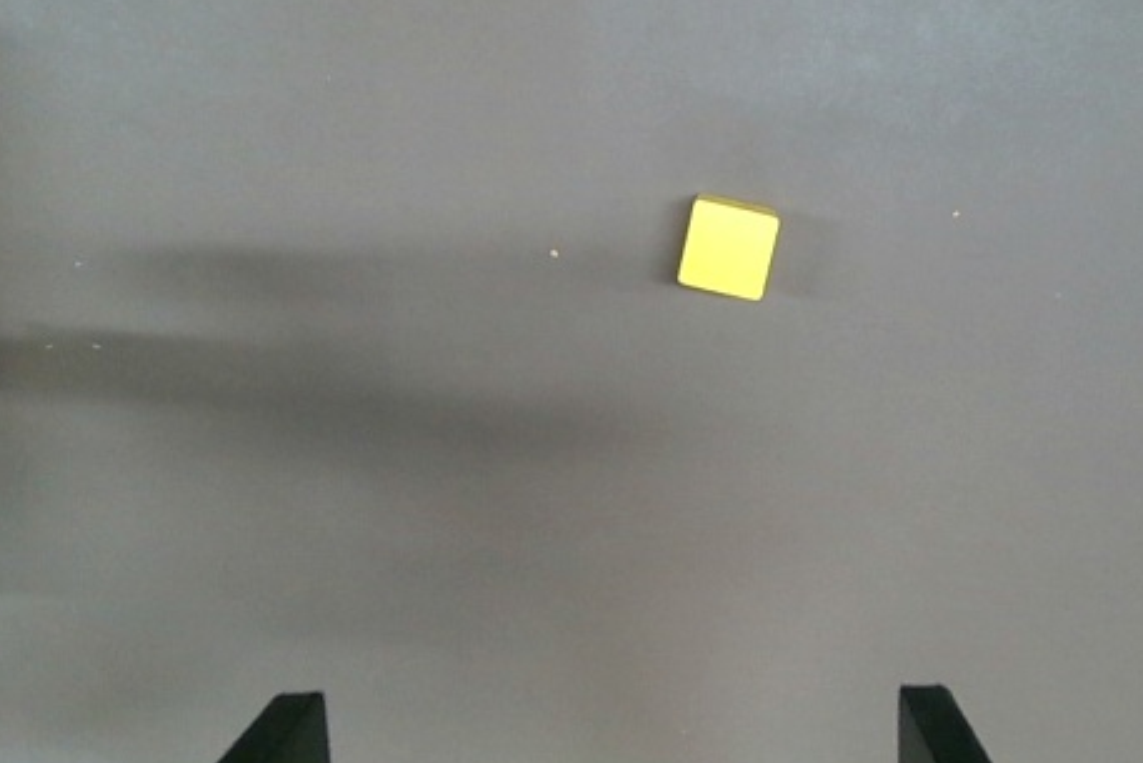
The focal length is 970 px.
> Estimate the camera's range to the yellow block near (731, 238).
54.8cm.
> Ignore everything else; how wide is the yellow block near (731, 238)?
5.0cm.
